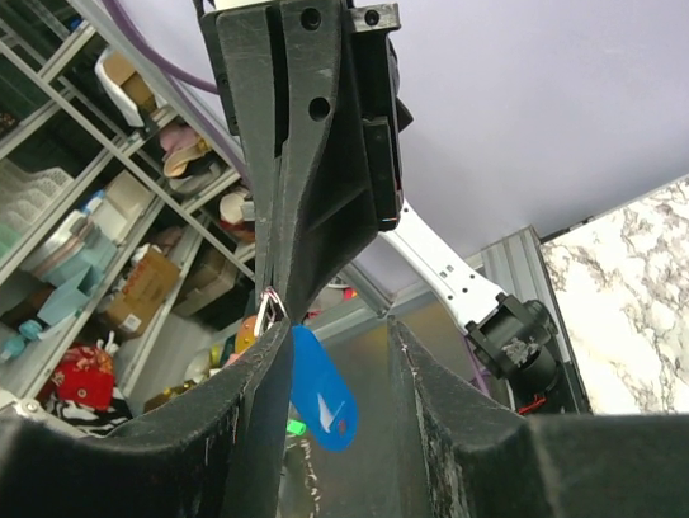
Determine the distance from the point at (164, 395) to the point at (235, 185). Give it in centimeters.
105.6 centimeters
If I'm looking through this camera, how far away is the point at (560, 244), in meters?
0.766 meters
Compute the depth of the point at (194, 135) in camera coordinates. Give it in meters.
2.345 meters
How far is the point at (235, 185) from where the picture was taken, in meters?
2.532 meters
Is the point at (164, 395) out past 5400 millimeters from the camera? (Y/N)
N
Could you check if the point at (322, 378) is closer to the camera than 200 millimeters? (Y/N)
Y
